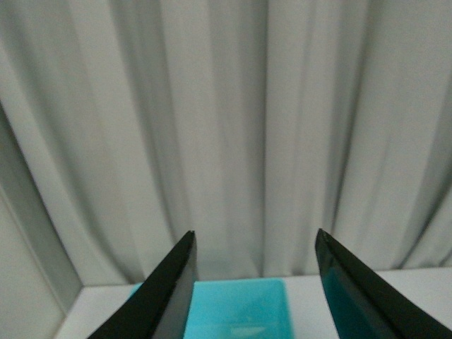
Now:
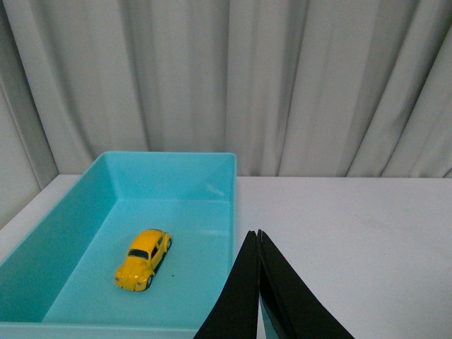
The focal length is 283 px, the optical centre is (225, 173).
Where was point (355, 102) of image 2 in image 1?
[415, 200]
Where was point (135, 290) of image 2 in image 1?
out of view
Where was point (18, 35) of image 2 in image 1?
[31, 168]
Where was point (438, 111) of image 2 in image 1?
out of view
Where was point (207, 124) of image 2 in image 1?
[245, 232]
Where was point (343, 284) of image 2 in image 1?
out of view
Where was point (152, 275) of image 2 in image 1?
out of view
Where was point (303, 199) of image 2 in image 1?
hidden
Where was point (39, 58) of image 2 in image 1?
[55, 188]
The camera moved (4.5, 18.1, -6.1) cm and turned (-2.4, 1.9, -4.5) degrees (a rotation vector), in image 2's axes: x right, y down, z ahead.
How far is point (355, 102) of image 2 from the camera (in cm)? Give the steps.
Match in image 1: (415, 200)
Lens distortion: small
Corrected for the turn = (415, 200) rotated by (2.4, -1.9, 4.5) degrees = (399, 202)
Parallax in y = 202 − 102 = 100 px
Pixels from centre = 202 − 173 = 29 px
Depth = (focal length × move down − pixels from centre × move ahead) ÷ parallax = (283 × 18.1 − 29 × (-6.1)) ÷ 100 = (5122.3 − (-176.9)) ÷ 100 = 5299.2 ÷ 100 = 53.0 cm
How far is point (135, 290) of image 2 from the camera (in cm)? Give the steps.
Match in image 1: out of view, so can't triangulate
Estimated depth ≈ 37.0 cm
